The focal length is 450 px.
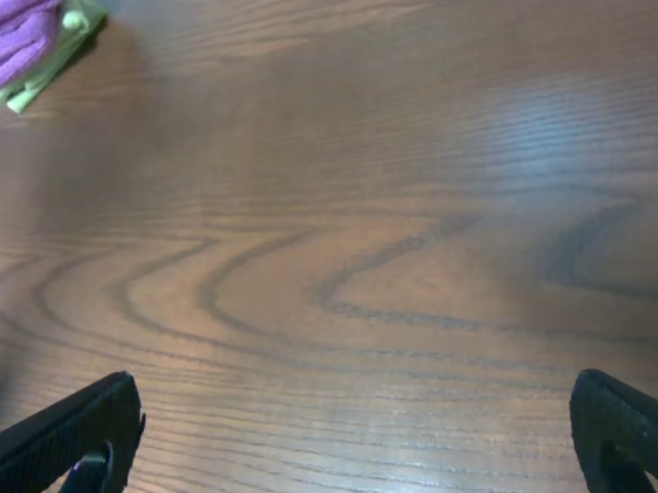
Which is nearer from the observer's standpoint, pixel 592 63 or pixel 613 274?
pixel 613 274

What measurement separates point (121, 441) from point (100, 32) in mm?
604

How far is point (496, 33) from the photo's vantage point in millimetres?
293

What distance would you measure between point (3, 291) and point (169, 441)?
0.28 m

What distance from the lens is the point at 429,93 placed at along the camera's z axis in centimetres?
30.1

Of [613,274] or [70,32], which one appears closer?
[613,274]

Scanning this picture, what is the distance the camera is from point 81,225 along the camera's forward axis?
431 millimetres

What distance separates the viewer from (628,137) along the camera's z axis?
232 mm

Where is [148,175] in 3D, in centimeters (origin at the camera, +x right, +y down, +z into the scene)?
(-16.3, -6.4, 41.0)

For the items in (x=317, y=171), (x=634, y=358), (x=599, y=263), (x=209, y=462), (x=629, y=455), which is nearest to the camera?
(x=629, y=455)

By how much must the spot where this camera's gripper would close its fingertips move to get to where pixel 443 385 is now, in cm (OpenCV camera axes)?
(5.7, 3.9, 13.8)

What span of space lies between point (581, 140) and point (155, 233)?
32.1 centimetres

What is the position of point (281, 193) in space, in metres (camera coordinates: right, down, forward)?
(-0.034, -0.039, 0.330)

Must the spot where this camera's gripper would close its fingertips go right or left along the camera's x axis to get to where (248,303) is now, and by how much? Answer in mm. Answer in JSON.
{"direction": "left", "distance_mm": 59}

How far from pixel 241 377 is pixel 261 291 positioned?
58 mm

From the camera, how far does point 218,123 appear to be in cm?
39.1

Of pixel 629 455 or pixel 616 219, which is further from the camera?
pixel 616 219

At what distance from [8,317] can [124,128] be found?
21.2 centimetres

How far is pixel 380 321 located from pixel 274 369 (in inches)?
2.98

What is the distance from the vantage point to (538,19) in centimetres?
28.2

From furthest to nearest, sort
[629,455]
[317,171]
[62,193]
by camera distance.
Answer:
[62,193] → [317,171] → [629,455]

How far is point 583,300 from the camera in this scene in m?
0.22

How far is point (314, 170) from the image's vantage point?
0.32m

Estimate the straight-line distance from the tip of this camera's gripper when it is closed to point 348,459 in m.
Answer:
0.17

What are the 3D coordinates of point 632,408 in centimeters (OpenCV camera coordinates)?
(5.2, 2.8, 7.3)

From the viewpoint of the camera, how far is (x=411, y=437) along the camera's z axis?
9.10 inches

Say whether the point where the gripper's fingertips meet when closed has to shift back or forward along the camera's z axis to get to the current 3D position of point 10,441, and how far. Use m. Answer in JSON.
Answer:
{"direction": "back", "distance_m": 0.026}
